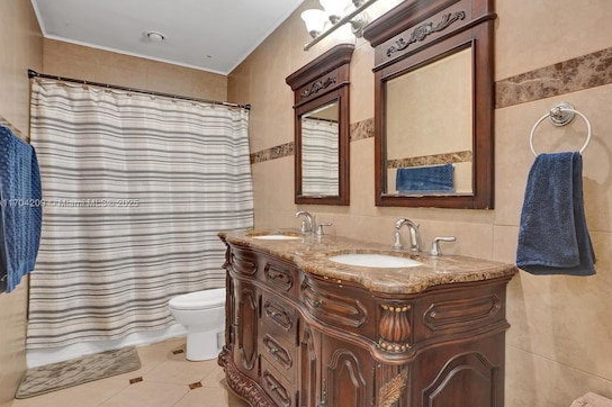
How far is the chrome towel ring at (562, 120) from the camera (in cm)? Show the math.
Edges: (529, 131), (592, 131)
Real span ≈ 18.8 cm
Span in pixels = 592 − 529 = 63 px
Focal length ≈ 340 px
Distance = focal length × real span / span in pixels = 340 × 18.8 / 63 = 101.5 cm
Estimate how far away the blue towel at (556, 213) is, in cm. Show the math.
Edges: (556, 152), (556, 274)
Real span ≈ 33.2 cm
Span in pixels = 274 − 152 = 122 px
Distance = focal length × real span / span in pixels = 340 × 33.2 / 122 = 92.5 cm
